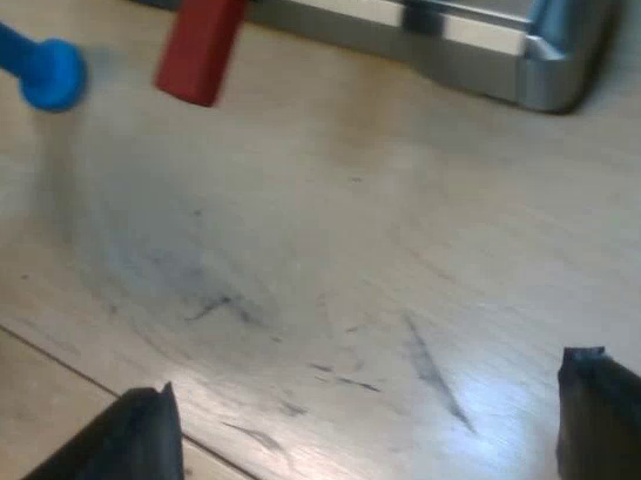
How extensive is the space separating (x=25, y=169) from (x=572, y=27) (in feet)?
1.203

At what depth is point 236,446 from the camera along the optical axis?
0.404m

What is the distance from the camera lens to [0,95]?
52.9cm

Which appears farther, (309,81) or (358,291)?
(309,81)

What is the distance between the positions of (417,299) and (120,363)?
0.190m

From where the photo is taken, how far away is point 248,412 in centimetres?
40.6

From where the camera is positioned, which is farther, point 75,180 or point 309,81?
point 75,180

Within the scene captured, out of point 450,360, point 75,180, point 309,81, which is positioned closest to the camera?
point 450,360

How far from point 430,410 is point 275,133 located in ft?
0.618

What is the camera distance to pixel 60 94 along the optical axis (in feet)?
1.613

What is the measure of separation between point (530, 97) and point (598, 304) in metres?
0.108

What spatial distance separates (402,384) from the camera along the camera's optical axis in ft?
1.232

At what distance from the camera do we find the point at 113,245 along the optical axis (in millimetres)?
465

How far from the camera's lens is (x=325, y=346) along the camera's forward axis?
0.396m

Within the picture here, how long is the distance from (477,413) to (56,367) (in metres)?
0.266

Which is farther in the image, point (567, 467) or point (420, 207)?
point (420, 207)

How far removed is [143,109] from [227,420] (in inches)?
8.29

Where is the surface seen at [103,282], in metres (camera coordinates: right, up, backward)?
(-0.137, -0.027, -0.462)

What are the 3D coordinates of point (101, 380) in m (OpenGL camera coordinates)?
(-0.134, -0.087, -0.447)

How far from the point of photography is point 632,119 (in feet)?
1.187

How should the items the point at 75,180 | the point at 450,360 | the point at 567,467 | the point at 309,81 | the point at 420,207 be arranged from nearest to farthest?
1. the point at 567,467
2. the point at 450,360
3. the point at 420,207
4. the point at 309,81
5. the point at 75,180

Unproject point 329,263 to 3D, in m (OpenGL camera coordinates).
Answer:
(0.005, -0.013, -0.406)

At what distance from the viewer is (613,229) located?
0.353m
